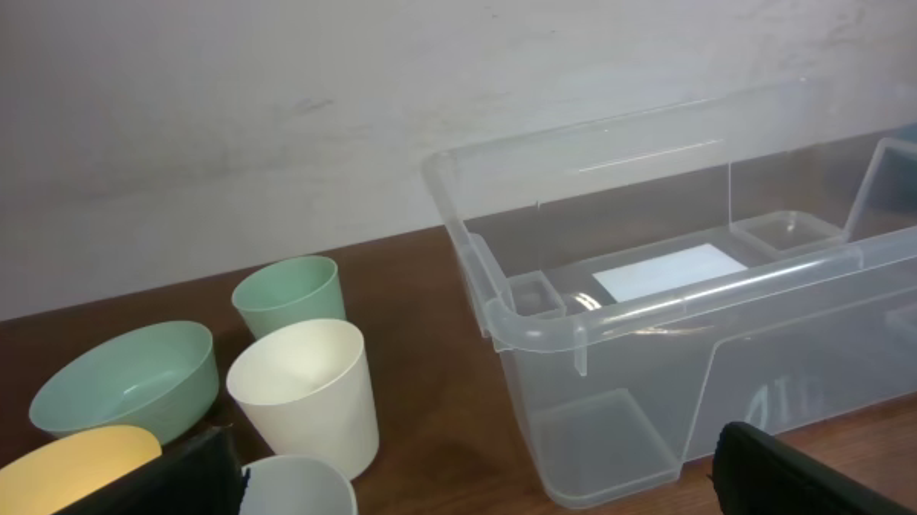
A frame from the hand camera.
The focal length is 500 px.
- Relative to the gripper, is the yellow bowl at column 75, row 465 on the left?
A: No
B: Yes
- B
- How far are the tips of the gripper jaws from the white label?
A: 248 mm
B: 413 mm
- B
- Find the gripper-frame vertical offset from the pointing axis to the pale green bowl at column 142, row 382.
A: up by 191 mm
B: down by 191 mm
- B
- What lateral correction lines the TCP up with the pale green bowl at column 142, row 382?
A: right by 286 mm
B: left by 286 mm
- B
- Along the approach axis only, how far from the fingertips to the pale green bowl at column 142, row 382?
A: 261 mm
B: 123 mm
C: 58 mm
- A
